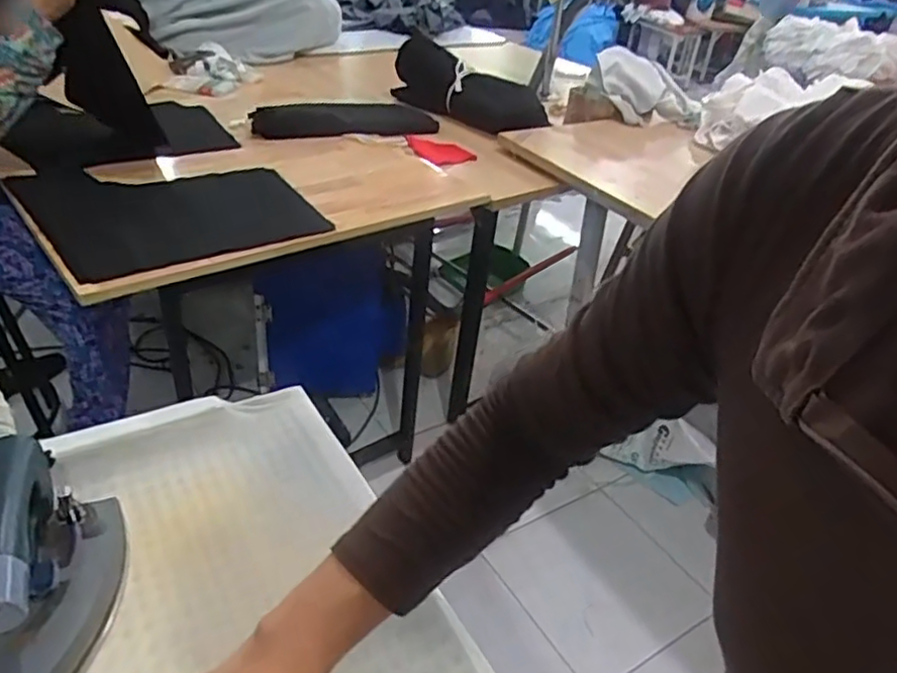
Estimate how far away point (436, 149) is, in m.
1.619
